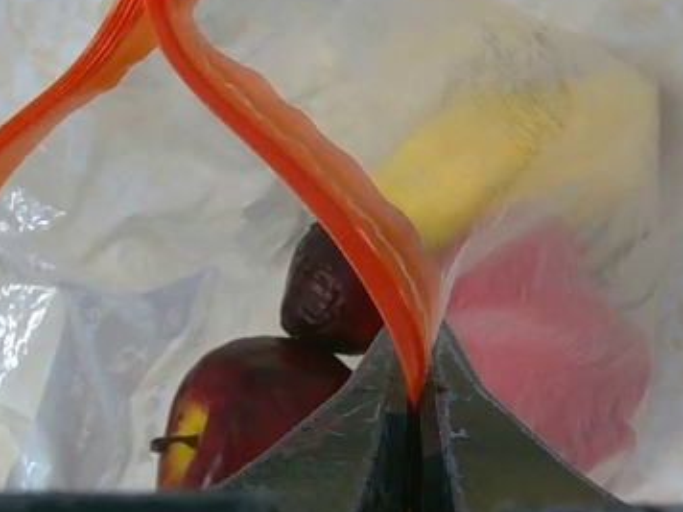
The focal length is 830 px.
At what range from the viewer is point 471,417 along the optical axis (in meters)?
0.098

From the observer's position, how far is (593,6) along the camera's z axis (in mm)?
350

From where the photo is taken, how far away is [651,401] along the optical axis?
33.9 cm

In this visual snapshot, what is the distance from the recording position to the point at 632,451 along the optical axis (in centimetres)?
33.9

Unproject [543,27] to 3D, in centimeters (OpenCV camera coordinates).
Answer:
(8.9, -10.0, 35.3)

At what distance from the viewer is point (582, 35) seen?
351 millimetres

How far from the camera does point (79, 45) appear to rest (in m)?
0.440

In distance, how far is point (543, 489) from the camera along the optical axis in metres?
0.077

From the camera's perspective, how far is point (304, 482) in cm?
8.1

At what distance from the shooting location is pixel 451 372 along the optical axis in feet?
0.377
